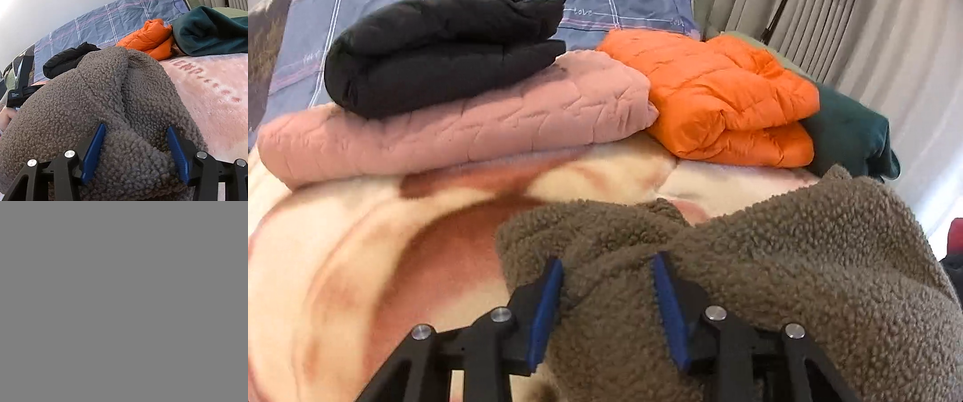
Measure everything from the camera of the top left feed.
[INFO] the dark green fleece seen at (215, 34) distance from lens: 0.250 metres
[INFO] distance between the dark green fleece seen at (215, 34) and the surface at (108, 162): 0.339 metres
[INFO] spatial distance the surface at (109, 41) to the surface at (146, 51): 0.750 metres
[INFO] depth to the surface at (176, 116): 0.116 metres
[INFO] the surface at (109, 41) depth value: 1.022 metres
